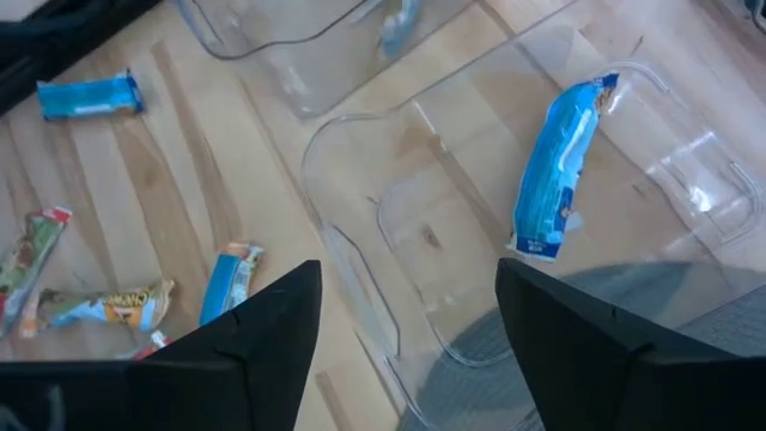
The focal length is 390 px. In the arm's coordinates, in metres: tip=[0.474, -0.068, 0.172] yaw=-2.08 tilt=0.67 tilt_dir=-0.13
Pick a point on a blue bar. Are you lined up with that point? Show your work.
Blue bar: at (557, 162)
Where the gripper would land if it went straight down: (469, 302)
Gap right in the picture: about 0.063 m
Gap up in the picture: about 0.087 m
Picture right, in the arm's axes = (cos(yaw), sin(yaw)) = (cos(-2.08), sin(-2.08)) = (-0.487, -0.873)
Picture up, in the arm's axes = (-sin(yaw), cos(yaw)) = (0.873, -0.487)
Move = gap right * picture right + gap up * picture up = 0.063 * (-0.487, -0.873) + 0.087 * (0.873, -0.487) = (0.045, -0.097) m
Goal = tip + move = (0.474, -0.068) + (0.045, -0.097) = (0.519, -0.165) m
Length of the move = sqrt(0.045^2 + (-0.097)^2) = 0.107 m
Lined up (within 0.02 m)? 0.107 >= 0.02, so no
